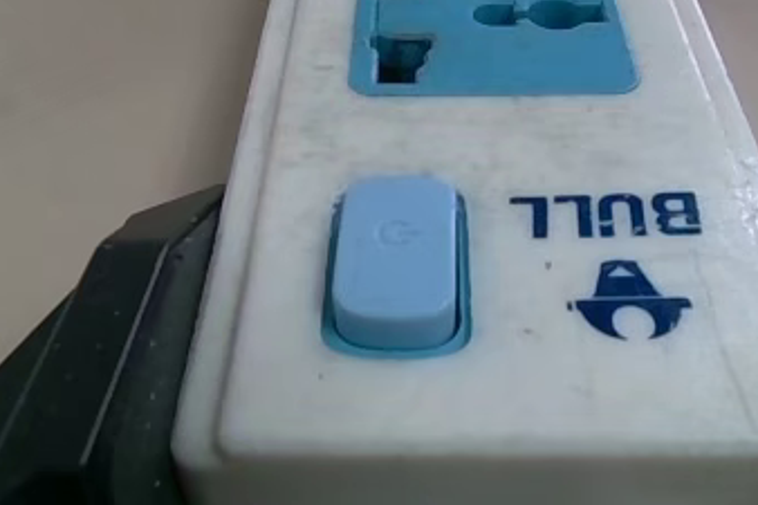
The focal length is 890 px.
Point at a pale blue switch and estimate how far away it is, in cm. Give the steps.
Position in the image: (393, 265)
Endpoints: (333, 262), (456, 262)
Apparent span = 456 - 333 = 123 px
Physical span ≈ 1.0 cm
Distance from the camera = focal length × physical span / apparent span = 890 × 1.0 / 123 = 7.2 cm
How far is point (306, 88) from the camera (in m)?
0.097
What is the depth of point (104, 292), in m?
0.072
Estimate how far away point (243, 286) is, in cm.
7.8
